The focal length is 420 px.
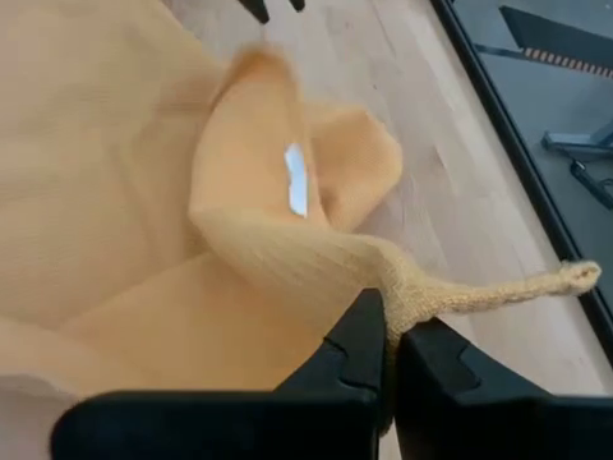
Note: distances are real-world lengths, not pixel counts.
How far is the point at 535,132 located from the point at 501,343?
2.098 meters

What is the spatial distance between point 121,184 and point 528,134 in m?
2.204

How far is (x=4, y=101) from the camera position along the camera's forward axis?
1.185 ft

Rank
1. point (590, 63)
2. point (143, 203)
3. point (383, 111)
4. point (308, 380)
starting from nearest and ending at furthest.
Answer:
1. point (308, 380)
2. point (143, 203)
3. point (383, 111)
4. point (590, 63)

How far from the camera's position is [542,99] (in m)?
2.265

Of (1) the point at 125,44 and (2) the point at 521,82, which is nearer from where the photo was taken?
(1) the point at 125,44

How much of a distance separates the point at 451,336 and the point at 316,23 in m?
0.539

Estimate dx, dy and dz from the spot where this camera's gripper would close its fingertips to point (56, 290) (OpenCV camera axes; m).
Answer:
(-0.192, 0.022, 0.194)

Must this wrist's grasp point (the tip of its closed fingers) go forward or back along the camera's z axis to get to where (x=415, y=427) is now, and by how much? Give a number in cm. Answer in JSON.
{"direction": "back", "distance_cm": 3.5}

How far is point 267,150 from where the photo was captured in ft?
1.056

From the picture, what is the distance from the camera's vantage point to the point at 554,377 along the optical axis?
377 millimetres

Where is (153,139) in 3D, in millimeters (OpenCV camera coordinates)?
(-133, -79, 381)

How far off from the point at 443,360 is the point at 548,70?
2977mm

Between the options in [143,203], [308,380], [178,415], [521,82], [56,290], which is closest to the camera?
[178,415]

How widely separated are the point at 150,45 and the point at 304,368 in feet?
1.484

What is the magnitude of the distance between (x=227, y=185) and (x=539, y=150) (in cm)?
217.7

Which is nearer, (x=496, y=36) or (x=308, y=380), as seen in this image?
(x=308, y=380)

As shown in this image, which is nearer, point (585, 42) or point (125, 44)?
point (125, 44)

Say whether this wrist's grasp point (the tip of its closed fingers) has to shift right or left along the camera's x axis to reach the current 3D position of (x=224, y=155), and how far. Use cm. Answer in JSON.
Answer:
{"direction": "left", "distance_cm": 8.1}

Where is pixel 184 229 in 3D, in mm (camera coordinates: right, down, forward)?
(-97, 0, 346)

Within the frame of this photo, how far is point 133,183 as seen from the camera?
35.5 cm

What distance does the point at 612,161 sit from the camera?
85.60 inches

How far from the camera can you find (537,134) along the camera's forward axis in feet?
6.848

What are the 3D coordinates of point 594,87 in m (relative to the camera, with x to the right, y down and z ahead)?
(1.873, -0.929, 2.517)

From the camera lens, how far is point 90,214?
0.334 metres

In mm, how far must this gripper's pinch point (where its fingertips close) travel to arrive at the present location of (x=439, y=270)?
314

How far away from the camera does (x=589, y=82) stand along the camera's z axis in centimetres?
253.6
